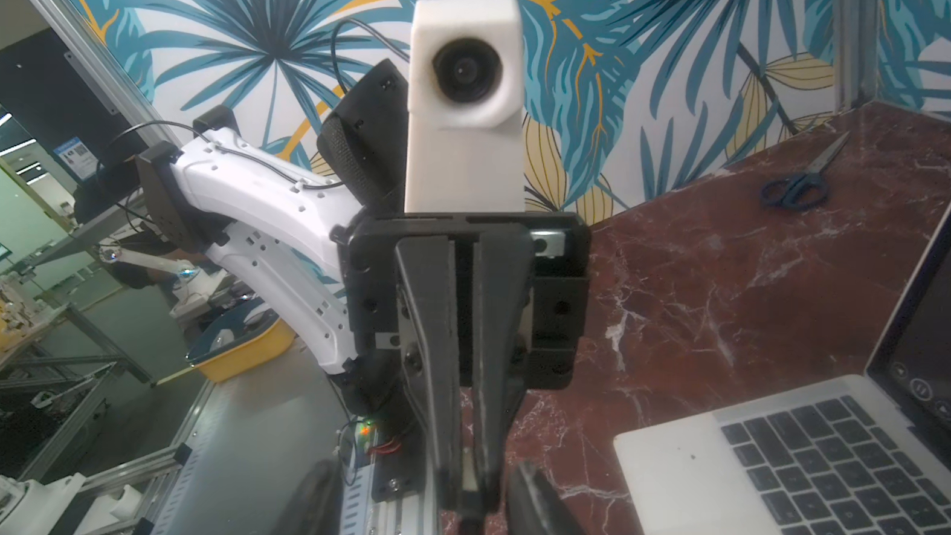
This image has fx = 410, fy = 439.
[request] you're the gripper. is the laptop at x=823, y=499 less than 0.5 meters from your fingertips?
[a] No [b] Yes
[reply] b
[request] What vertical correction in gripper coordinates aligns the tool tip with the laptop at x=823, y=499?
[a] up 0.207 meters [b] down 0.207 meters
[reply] b
